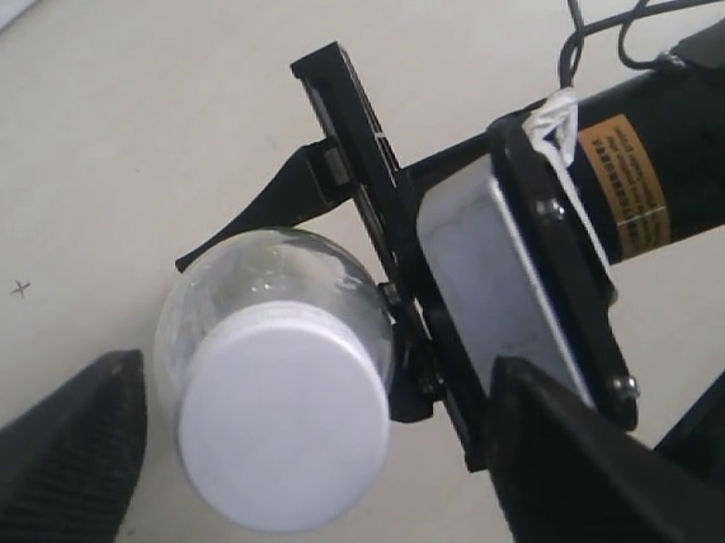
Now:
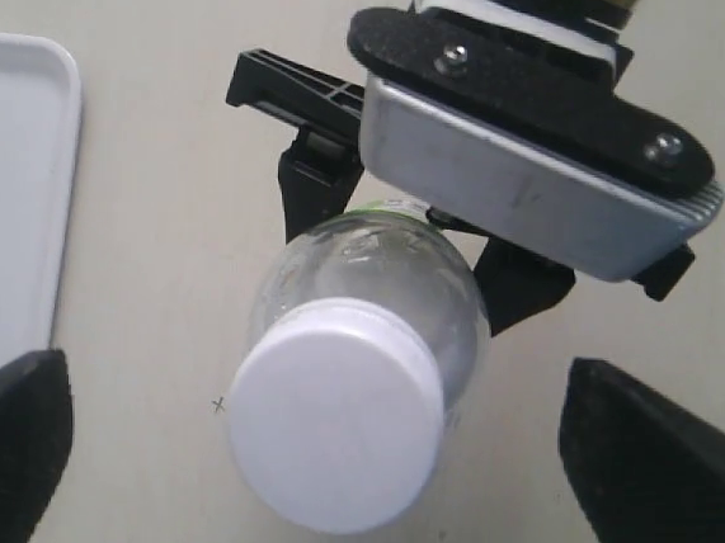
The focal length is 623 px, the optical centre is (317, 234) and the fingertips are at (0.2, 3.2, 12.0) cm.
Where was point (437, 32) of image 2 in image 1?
[551, 181]
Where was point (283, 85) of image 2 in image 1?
[348, 96]
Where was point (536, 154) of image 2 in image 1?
[554, 323]
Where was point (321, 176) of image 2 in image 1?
[320, 189]
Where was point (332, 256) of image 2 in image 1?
[321, 277]
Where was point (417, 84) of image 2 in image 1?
[518, 207]
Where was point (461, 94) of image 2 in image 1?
[543, 241]
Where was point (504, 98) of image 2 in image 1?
[563, 266]
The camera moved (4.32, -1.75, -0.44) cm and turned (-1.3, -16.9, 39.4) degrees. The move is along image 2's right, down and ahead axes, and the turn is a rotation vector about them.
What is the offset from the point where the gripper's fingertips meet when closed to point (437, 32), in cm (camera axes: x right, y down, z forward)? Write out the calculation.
Same point in image 1: (551, 181)
Lens distortion: small
Without the rotation = (551, 181) rotated by (1.3, 16.9, -39.4) degrees = (666, -68)
Parallax in x = 666 − 437 = 229 px
Pixels from centre = 666 − 317 = 349 px
Depth = (focal length × move right − pixels from centre × move ahead) ÷ parallax = (623 × 4.32 − 349 × (-0.44)) ÷ 229 = (2691.36 − (-153.56)) ÷ 229 = 2844.92 ÷ 229 = 12.4 cm
Right of the camera = (x − centre x) × depth ÷ focal length = (437 − 317) × 12.4 ÷ 623 = 2.4 cm
Down from the camera = (y − centre y) × depth ÷ focal length = (32 − 234) × 12.4 ÷ 623 = -4.0 cm
From the fingertips = (right, down, depth) − fingertips = (2.4, -4.0, 12.4) − (0.2, 3.2, 12.0) = (2.2, -7.2, 0.4) cm
Between the fingers? no
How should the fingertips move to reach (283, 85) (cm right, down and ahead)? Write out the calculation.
Same point in image 1: (348, 96)
Lens distortion: small
Without the rotation = (348, 96) rotated by (1.3, 16.9, -39.4) degrees = (419, 27)
Parallax in x = 419 − 283 = 136 px
Pixels from centre = 419 − 317 = 102 px
Depth = (focal length × move right − pixels from centre × move ahead) ÷ parallax = (623 × 4.32 − 102 × (-0.44)) ÷ 136 = (2691.36 − (-44.88)) ÷ 136 = 2736.24 ÷ 136 = 20.1 cm
Right of the camera = (x − centre x) × depth ÷ focal length = (283 − 317) × 20.1 ÷ 623 = -1.1 cm
Down from the camera = (y − centre y) × depth ÷ focal length = (85 − 234) × 20.1 ÷ 623 = -4.8 cm
From the fingertips = (right, down, depth) − fingertips = (-1.1, -4.8, 20.1) − (0.2, 3.2, 12.0) = (-1.3, -8.0, 8.1) cm
Between the fingers? no
